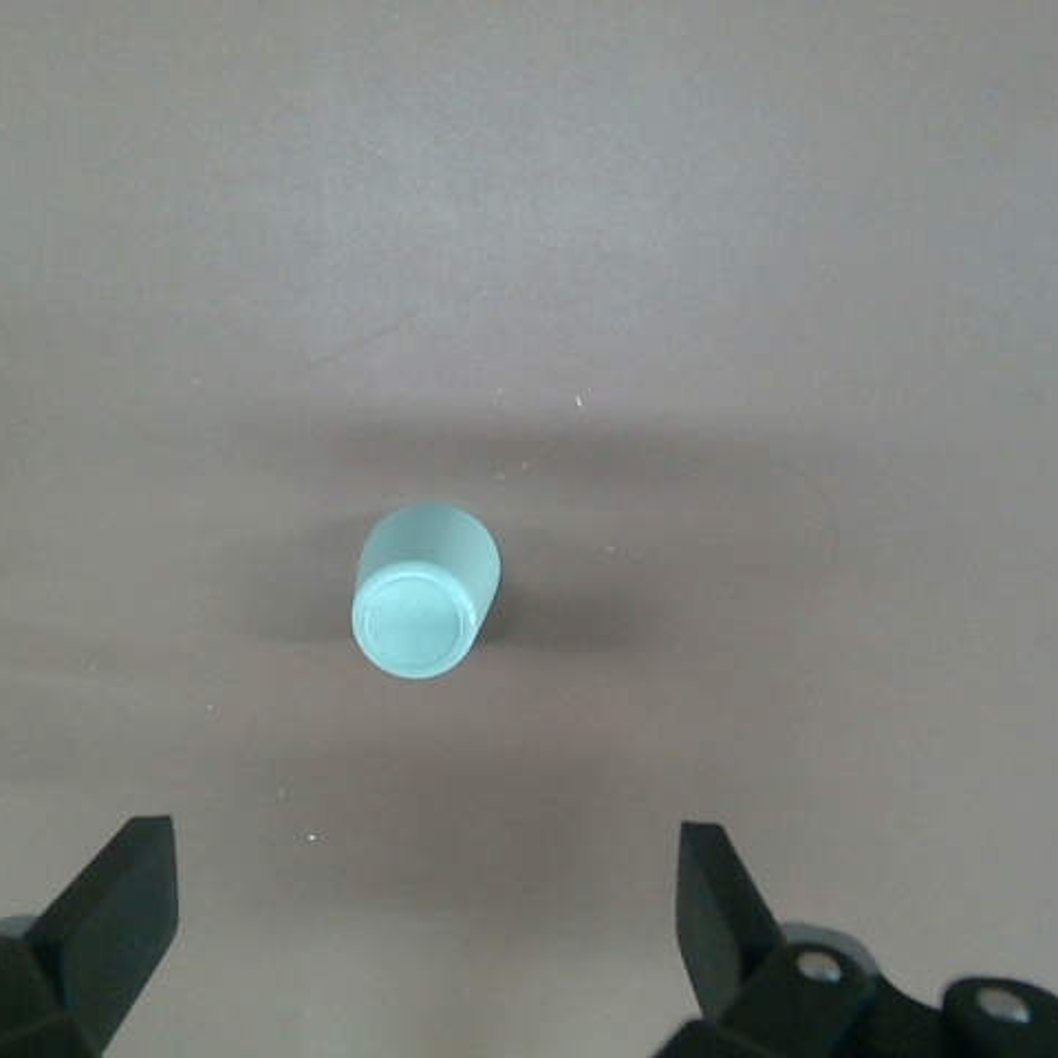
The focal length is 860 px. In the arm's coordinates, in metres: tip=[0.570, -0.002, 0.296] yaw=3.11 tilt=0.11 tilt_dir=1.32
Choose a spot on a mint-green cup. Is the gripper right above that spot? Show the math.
Mint-green cup: pixel (430, 563)
Where the gripper would land: (479, 523)
Error right in the picture ~ -0.020 m
Error up in the picture ~ -0.004 m
Picture right, in the arm's axes = (cos(yaw), sin(yaw)) = (cos(3.11), sin(3.11)) = (-1.000, 0.032)
Picture up, in the arm's axes = (-sin(yaw), cos(yaw)) = (-0.032, -1.000)
Move = error right * picture right + error up * picture up = -0.020 * (-1.000, 0.032) + (-0.004) * (-0.032, -1.000) = (0.020, 0.003) m
New position = tip + move = (0.570, -0.002) + (0.020, 0.003) = (0.590, 0.001) m
Distance to move = sqrt(0.020**2 + 0.003**2) = 0.02022 m
Lined up (within 0.02 m)? 0.02022 >= 0.02, so no
